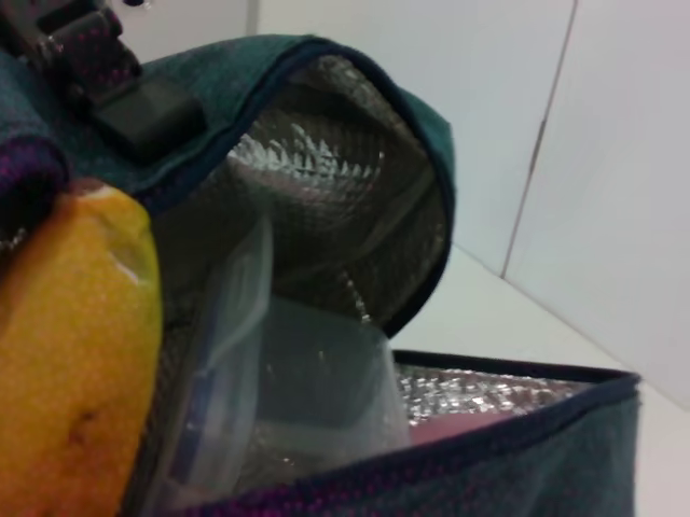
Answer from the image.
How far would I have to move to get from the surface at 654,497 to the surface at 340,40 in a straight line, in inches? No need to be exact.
27

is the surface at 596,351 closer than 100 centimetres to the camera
yes

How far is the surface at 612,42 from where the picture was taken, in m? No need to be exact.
0.49

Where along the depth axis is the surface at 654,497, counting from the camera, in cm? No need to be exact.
37

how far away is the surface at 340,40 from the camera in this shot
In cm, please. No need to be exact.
89

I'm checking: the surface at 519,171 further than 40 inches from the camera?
no

